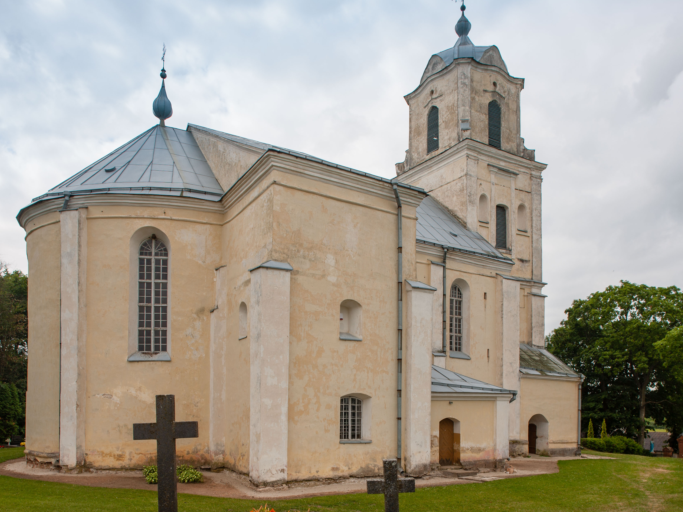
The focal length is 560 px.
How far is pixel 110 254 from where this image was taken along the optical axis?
16861mm

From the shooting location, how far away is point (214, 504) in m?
11.9

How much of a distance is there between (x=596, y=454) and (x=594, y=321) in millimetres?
11574

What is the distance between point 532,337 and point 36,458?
22.3m

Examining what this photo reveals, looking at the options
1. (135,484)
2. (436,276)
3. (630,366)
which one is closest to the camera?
(135,484)

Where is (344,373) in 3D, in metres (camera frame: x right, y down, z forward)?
(0.07, 3.25, 15.45)

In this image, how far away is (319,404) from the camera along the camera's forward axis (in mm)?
14860

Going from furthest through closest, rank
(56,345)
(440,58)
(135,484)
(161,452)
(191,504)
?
(440,58) > (56,345) > (135,484) > (191,504) > (161,452)

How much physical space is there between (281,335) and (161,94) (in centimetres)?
1341

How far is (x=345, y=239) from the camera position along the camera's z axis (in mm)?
16141

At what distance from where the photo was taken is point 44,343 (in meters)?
17.3

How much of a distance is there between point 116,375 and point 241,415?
4.04 m

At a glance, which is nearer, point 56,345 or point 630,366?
point 56,345

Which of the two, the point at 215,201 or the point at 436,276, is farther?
the point at 436,276

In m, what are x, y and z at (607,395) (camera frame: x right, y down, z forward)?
(18.32, 9.58, 38.40)

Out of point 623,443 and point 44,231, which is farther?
point 623,443

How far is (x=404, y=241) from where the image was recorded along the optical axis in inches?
688

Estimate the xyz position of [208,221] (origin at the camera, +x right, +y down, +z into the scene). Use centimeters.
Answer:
(-427, -111, 1795)

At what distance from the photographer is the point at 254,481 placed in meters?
13.8

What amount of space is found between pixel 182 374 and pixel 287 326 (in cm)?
454

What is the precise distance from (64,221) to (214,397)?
6920 mm

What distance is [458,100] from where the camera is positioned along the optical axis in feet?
92.6

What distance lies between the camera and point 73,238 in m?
16.5
